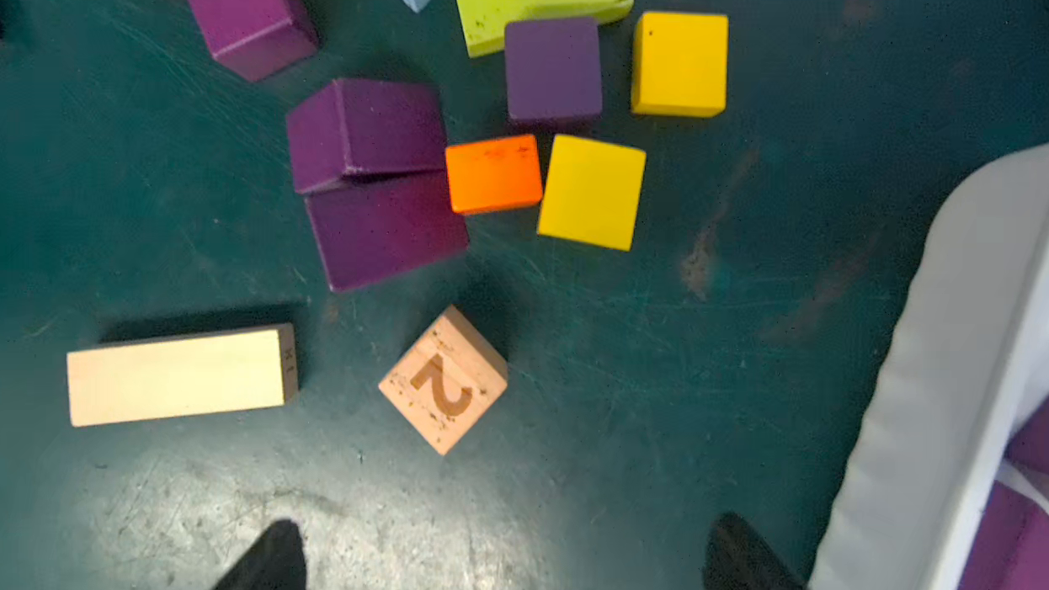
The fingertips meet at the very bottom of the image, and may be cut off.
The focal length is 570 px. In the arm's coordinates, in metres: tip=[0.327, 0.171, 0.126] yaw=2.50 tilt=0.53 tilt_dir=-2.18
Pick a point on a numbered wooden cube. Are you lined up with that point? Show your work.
Numbered wooden cube: at (444, 381)
Going straight down, the gripper lands at: (499, 407)
Offset right in the picture: about -0.017 m
Offset up in the picture: about 0.013 m
Picture right, in the arm's axes = (cos(yaw), sin(yaw)) = (cos(2.50), sin(2.50)) = (-0.801, 0.598)
Picture up, in the arm's axes = (-sin(yaw), cos(yaw)) = (-0.598, -0.801)
Move = offset right * picture right + offset up * picture up = -0.017 * (-0.801, 0.598) + 0.013 * (-0.598, -0.801) = (0.006, -0.021) m
New position = tip + move = (0.327, 0.171) + (0.006, -0.021) = (0.333, 0.150) m
Distance to move = sqrt(0.006^2 + (-0.021)^2) = 0.022 m
Lined up (within 0.02 m)? 0.022 >= 0.02, so no
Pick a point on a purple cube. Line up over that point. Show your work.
Purple cube: at (551, 69)
Going straight down, the gripper lands at: (499, 407)
Offset right in the picture: about 0.015 m
Offset up in the picture: about 0.106 m
Picture right, in the arm's axes = (cos(yaw), sin(yaw)) = (cos(2.50), sin(2.50)) = (-0.801, 0.598)
Picture up, in the arm's axes = (-sin(yaw), cos(yaw)) = (-0.598, -0.801)
Move = offset right * picture right + offset up * picture up = 0.015 * (-0.801, 0.598) + 0.106 * (-0.598, -0.801) = (-0.075, -0.076) m
New position = tip + move = (0.327, 0.171) + (-0.075, -0.076) = (0.252, 0.095) m
Distance to move = sqrt((-0.075)^2 + (-0.076)^2) = 0.107 m
Lined up before moving (within 0.02 m)? 0.107 >= 0.02, so no
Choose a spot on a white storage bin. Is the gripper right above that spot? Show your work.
White storage bin: at (950, 301)
Going straight down, the gripper lands at: (499, 407)
Offset right in the picture: about 0.137 m
Offset up in the picture: about 0.039 m
Picture right, in the arm's axes = (cos(yaw), sin(yaw)) = (cos(2.50), sin(2.50)) = (-0.801, 0.598)
Picture up, in the arm's axes = (-sin(yaw), cos(yaw)) = (-0.598, -0.801)
Move = offset right * picture right + offset up * picture up = 0.137 * (-0.801, 0.598) + 0.039 * (-0.598, -0.801) = (-0.133, 0.051) m
New position = tip + move = (0.327, 0.171) + (-0.133, 0.051) = (0.194, 0.222) m
Distance to move = sqrt((-0.133)^2 + 0.051^2) = 0.142 m
Lined up (within 0.02 m)? 0.142 >= 0.02, so no
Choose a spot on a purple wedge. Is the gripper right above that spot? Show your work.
Purple wedge: at (1008, 588)
Going straight down, the gripper lands at: (499, 407)
Offset right in the picture: about 0.153 m
Offset up in the picture: about -0.041 m
Picture right, in the arm's axes = (cos(yaw), sin(yaw)) = (cos(2.50), sin(2.50)) = (-0.801, 0.598)
Picture up, in the arm's axes = (-sin(yaw), cos(yaw)) = (-0.598, -0.801)
Move = offset right * picture right + offset up * picture up = 0.153 * (-0.801, 0.598) + (-0.041) * (-0.598, -0.801) = (-0.098, 0.124) m
New position = tip + move = (0.327, 0.171) + (-0.098, 0.124) = (0.229, 0.295) m
Distance to move = sqrt((-0.098)^2 + 0.124^2) = 0.158 m
Lined up (within 0.02 m)? 0.158 >= 0.02, so no
